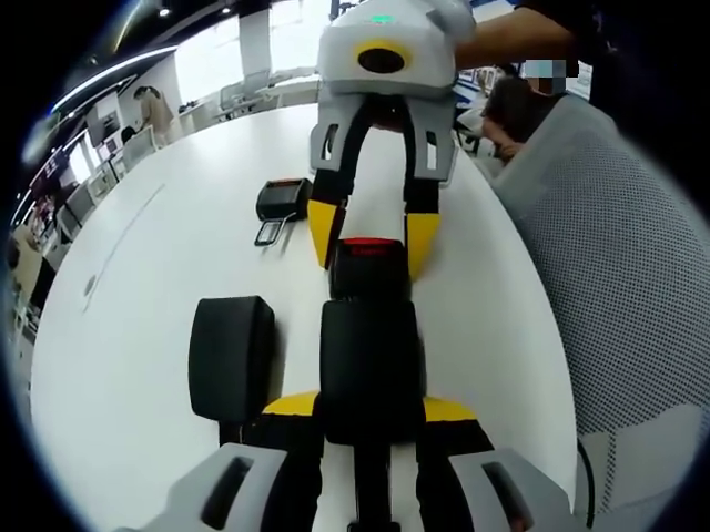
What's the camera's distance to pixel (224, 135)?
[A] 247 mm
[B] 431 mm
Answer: [B] 431 mm
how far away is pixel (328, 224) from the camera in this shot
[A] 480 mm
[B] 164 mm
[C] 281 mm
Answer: [B] 164 mm
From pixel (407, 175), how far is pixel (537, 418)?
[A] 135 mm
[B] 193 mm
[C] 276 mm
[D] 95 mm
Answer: [B] 193 mm
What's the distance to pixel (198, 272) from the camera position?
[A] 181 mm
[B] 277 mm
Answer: [A] 181 mm
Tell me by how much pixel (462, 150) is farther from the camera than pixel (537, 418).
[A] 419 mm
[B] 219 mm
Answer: [B] 219 mm
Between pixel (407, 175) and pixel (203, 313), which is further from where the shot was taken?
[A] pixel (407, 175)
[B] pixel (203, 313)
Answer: [A] pixel (407, 175)
